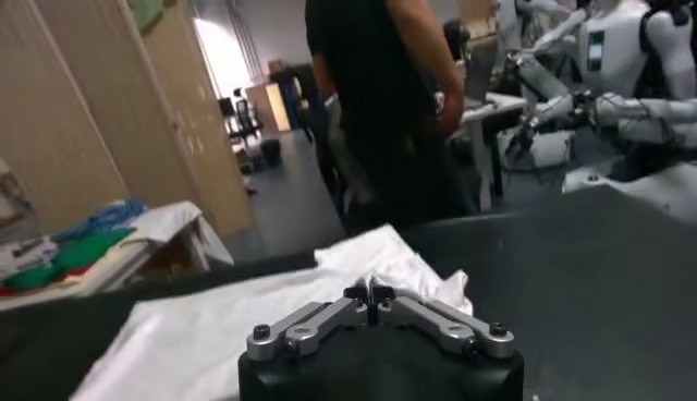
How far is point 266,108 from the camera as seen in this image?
6.828m

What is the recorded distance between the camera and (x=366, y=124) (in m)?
1.142

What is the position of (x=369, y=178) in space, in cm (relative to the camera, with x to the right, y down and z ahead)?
(6.8, -9.9, 127.5)

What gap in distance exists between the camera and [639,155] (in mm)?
1806

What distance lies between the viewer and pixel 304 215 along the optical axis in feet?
10.328

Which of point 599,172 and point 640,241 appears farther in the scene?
point 599,172

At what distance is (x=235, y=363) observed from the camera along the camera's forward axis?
47.4 centimetres

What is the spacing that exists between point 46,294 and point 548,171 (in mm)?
2839

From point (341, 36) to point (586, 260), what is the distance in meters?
0.867

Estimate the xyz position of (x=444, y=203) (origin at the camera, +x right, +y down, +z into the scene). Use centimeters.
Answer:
(31.5, -1.0, 119.7)

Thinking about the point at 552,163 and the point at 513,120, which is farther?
the point at 513,120

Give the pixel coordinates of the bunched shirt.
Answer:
[219,326]

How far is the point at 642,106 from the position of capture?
1272 mm

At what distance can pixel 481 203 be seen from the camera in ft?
5.467

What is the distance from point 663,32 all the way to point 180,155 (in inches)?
94.75

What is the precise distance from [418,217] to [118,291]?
0.891 metres

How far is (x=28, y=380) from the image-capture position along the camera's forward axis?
57.3cm

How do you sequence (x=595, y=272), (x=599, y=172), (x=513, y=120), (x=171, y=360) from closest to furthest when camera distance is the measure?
(x=595, y=272), (x=171, y=360), (x=599, y=172), (x=513, y=120)
